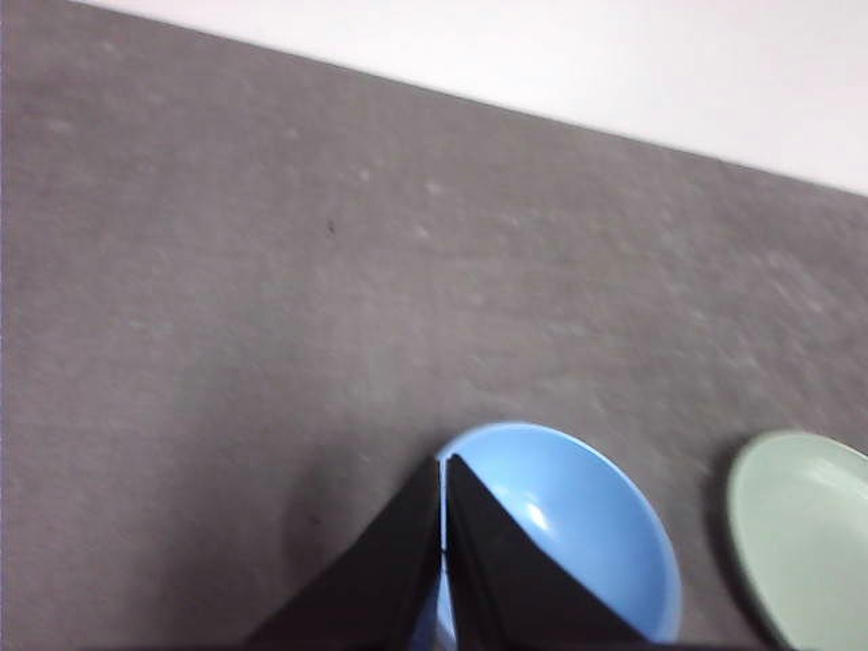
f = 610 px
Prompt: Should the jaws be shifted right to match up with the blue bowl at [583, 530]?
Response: Yes.

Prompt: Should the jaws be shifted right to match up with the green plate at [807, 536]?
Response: Yes.

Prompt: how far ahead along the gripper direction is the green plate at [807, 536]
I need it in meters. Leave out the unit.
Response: 0.24

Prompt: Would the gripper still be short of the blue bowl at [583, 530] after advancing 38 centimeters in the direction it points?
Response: No.

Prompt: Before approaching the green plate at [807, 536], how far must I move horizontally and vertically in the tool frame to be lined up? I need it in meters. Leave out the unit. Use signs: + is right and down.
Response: [0.24, 0.21]

